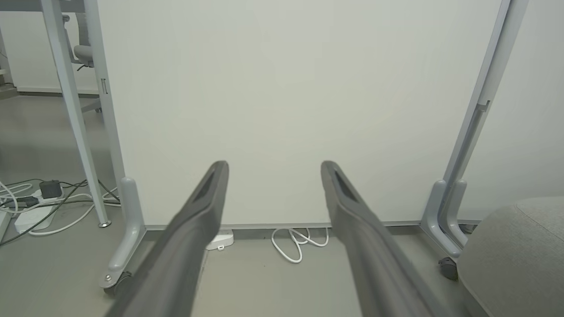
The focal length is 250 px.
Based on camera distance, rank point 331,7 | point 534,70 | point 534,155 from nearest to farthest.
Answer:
1. point 331,7
2. point 534,70
3. point 534,155

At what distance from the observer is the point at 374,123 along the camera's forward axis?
0.681 m

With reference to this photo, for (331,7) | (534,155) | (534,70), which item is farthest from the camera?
(534,155)

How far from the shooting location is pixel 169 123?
63.1 cm

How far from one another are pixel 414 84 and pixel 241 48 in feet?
1.516

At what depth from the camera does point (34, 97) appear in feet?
7.742

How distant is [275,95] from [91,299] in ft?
2.300

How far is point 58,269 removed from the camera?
67.9 centimetres

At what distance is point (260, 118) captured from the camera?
0.645m

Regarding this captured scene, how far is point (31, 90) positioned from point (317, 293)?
3.394 m

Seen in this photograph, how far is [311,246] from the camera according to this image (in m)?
0.826

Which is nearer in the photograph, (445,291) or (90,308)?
(90,308)

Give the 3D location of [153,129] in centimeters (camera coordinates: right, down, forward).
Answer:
(-33.5, -7.7, 63.3)

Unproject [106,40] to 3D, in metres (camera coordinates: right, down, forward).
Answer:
(-0.401, -0.270, 0.537)

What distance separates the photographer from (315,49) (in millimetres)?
585

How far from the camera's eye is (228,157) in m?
0.681

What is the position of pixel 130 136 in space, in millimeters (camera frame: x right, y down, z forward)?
(-397, -58, 637)

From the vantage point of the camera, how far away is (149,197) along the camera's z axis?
2.359ft

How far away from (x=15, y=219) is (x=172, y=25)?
36.33 inches

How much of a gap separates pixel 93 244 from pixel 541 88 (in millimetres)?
1455

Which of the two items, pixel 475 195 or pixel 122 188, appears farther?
pixel 475 195

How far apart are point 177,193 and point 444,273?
0.839m
